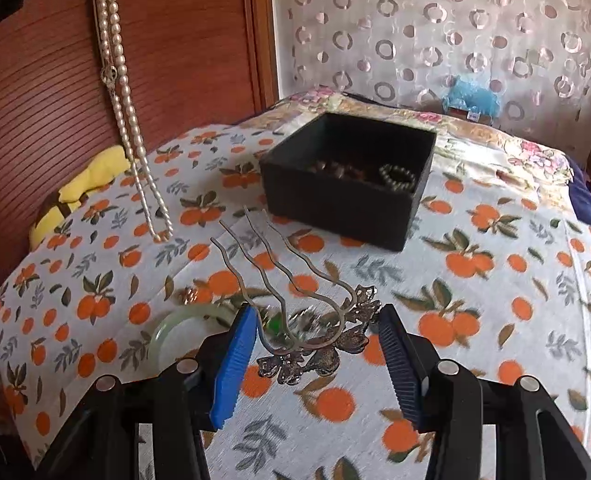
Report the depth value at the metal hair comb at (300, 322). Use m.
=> 0.185 m
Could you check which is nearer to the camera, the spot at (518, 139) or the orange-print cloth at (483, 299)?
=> The orange-print cloth at (483, 299)
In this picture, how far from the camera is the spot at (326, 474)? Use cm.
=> 11.3 cm
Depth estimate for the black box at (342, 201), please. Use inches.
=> 8.4 in
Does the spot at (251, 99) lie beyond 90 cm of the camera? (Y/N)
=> Y
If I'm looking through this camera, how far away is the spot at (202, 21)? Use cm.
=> 83.3 cm
